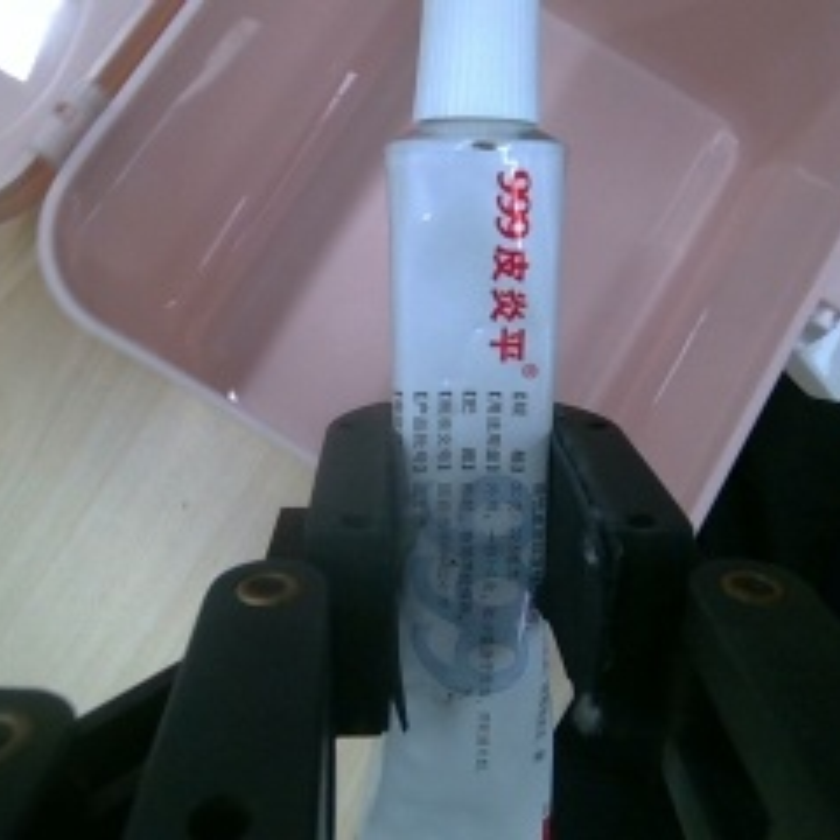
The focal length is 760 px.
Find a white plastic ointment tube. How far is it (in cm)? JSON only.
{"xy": [474, 169], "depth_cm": 8.8}
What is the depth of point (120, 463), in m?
0.282
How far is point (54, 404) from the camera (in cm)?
28.2
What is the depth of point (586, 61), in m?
0.309
